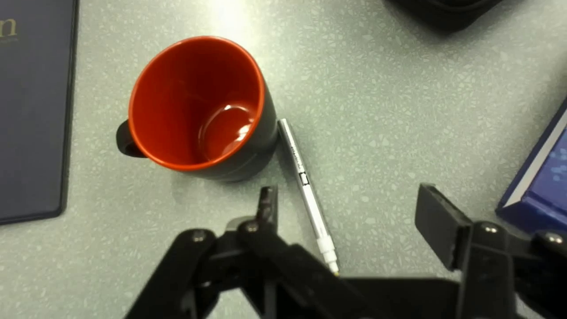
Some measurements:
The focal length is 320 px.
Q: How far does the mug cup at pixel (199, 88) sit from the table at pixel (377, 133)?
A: Roughly 0.142 meters.
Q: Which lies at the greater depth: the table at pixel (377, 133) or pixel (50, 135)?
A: Pixel (50, 135) is farther.
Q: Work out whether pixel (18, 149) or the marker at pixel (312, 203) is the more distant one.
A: Pixel (18, 149) is the farther one.
